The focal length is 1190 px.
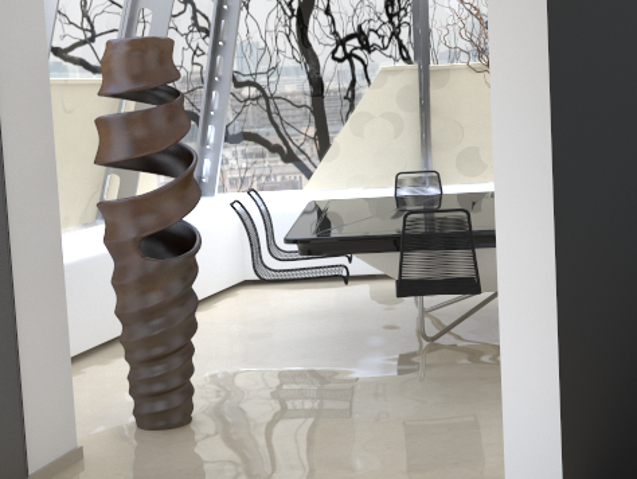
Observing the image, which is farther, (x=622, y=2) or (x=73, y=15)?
(x=73, y=15)

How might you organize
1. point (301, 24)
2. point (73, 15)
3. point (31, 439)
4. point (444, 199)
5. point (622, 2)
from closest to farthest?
point (622, 2) → point (31, 439) → point (73, 15) → point (444, 199) → point (301, 24)

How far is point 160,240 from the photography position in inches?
229

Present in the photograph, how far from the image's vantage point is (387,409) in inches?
227

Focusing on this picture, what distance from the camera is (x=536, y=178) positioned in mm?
3082

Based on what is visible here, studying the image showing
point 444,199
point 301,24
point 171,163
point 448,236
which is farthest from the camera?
point 301,24

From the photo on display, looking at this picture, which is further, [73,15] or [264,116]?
[264,116]

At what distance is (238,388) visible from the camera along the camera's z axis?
250 inches

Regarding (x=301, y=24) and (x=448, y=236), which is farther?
(x=301, y=24)

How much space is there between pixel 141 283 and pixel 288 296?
12.7ft

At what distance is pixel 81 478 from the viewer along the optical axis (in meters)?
4.91

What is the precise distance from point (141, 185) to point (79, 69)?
1483 millimetres

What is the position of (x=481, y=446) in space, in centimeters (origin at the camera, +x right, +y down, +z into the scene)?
(69, 88, 509)

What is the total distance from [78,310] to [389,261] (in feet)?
6.30

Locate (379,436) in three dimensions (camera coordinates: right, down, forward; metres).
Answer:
(0.27, 0.87, 5.31)

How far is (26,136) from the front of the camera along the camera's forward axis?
4.81 metres

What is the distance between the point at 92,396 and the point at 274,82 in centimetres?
432

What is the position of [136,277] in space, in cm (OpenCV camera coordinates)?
(-83, 17, 543)

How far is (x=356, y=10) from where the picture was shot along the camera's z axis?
9.71 metres

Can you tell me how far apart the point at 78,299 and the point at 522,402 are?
14.8ft

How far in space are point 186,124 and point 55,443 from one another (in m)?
1.56

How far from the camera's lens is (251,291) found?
9609 millimetres

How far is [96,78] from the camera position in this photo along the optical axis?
784 centimetres
